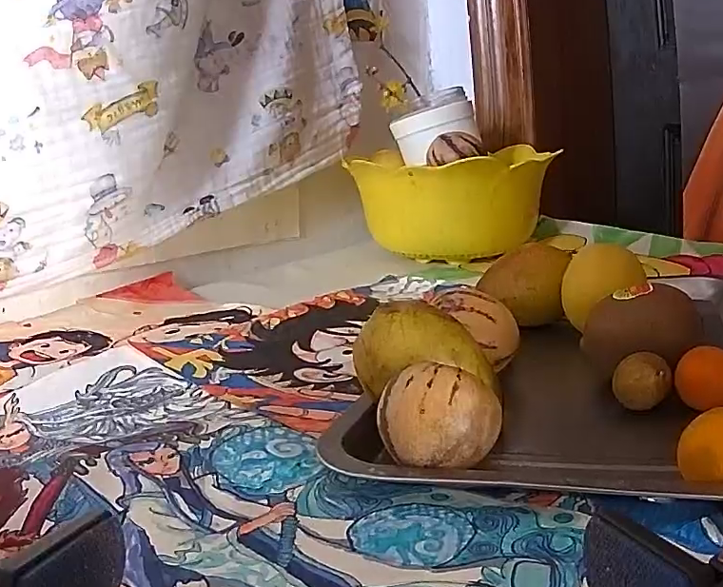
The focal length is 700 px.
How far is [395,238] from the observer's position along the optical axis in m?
0.675

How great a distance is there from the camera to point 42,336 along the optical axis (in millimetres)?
522

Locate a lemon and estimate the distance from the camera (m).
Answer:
(600, 270), 0.410 m

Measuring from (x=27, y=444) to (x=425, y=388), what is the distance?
20.8cm

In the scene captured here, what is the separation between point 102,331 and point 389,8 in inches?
20.11

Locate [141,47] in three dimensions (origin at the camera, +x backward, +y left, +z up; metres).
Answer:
(-0.540, 0.178, 0.204)

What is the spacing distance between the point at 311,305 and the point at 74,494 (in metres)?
0.312

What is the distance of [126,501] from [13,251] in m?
0.314

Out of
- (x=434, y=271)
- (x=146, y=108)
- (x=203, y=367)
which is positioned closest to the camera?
(x=203, y=367)

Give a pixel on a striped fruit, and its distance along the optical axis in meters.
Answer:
(453, 148), 0.609 meters

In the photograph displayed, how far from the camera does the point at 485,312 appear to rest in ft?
1.208

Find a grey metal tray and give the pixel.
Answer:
[574,451]

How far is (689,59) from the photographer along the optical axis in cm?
83.2

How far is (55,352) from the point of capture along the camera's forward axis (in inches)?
19.20

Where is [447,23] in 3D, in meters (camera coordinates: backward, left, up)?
(-0.822, -0.105, 0.330)

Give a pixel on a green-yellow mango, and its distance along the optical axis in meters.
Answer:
(412, 342), 0.308 meters

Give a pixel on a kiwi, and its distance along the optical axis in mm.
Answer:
(643, 322), 329 mm

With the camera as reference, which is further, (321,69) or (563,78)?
(563,78)

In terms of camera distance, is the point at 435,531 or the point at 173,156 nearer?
the point at 435,531

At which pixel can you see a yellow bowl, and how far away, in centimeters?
[450,204], 63.1 centimeters

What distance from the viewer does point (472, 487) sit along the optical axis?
26.6 cm

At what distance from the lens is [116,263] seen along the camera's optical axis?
58.3 cm

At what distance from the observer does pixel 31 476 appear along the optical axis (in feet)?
0.916
